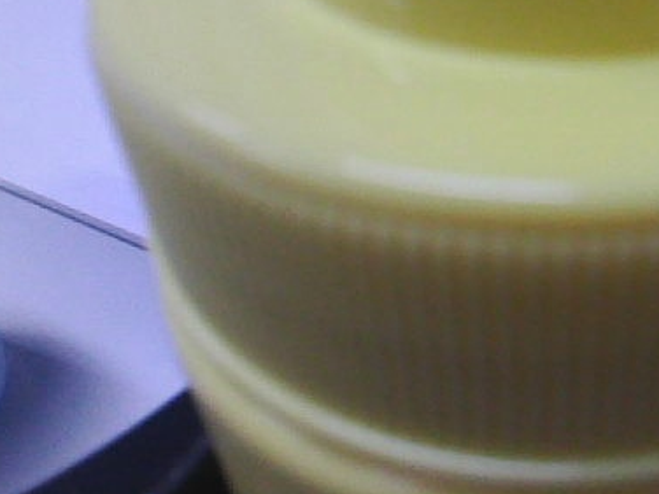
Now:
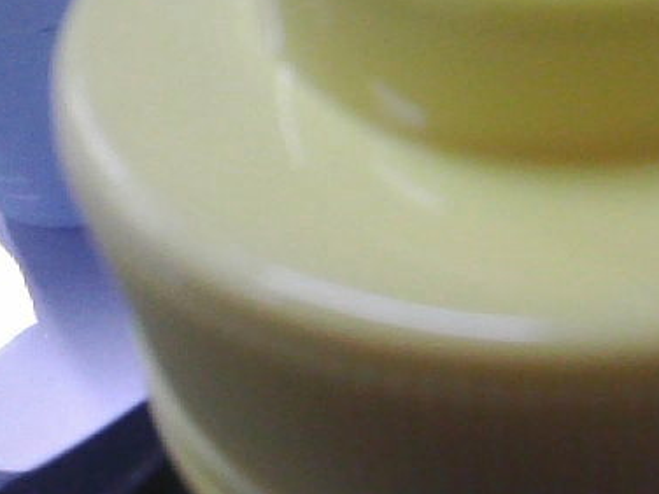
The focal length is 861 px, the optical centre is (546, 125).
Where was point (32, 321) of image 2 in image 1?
out of view
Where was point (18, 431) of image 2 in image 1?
out of view
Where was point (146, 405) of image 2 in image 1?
on the gripper
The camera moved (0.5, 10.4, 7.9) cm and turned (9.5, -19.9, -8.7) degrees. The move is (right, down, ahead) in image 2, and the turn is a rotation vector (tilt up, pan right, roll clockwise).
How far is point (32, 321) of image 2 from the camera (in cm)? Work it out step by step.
Same point in image 1: out of view, so can't triangulate
Depth by eye ≈ 19.8 cm
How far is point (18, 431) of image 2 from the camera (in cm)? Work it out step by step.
Same point in image 1: out of view, so can't triangulate
Depth by eye ≈ 17.7 cm
